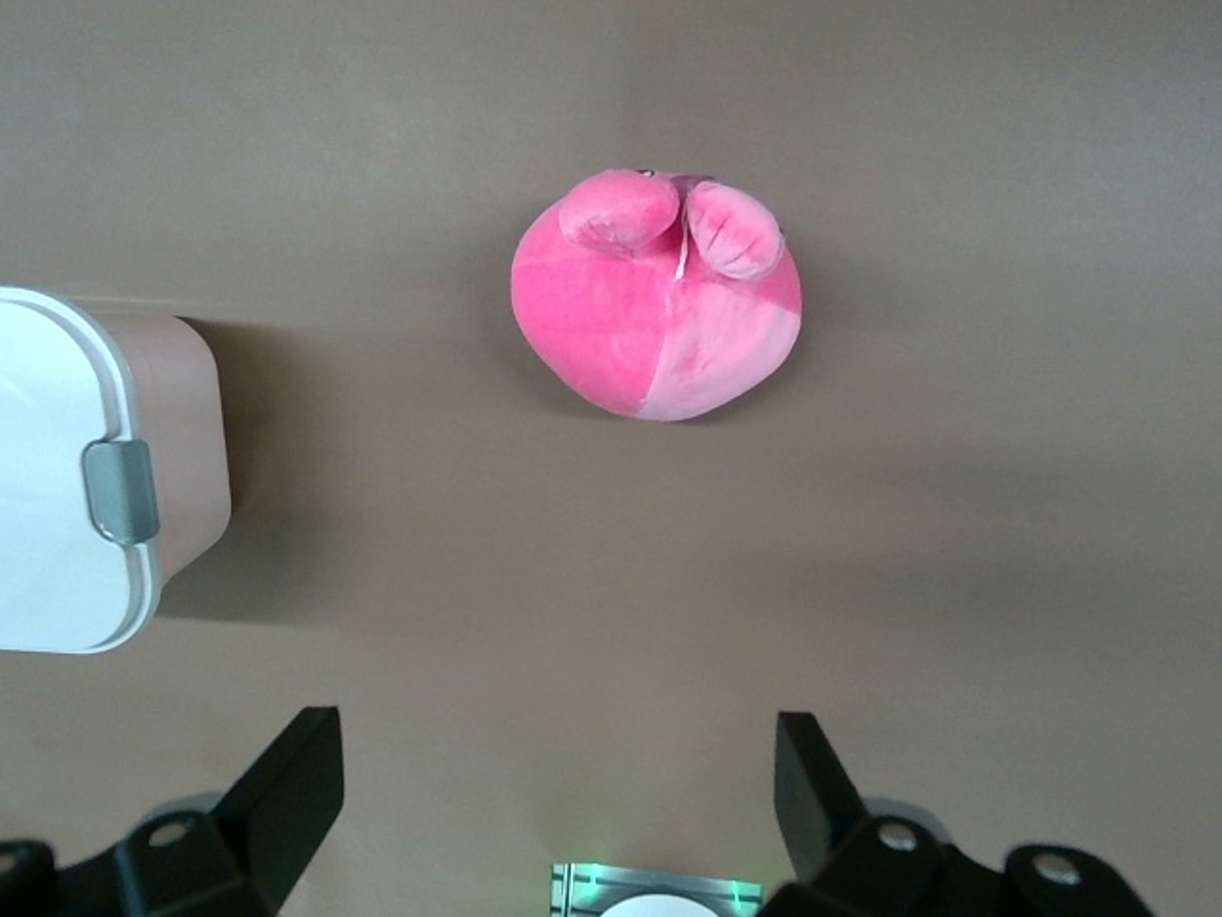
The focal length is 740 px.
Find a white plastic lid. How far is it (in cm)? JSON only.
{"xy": [79, 501], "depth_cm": 44.9}
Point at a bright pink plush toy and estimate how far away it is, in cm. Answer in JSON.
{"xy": [655, 277], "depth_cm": 39.8}
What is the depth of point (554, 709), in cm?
64.5
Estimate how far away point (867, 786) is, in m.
0.642
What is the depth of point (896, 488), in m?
0.570
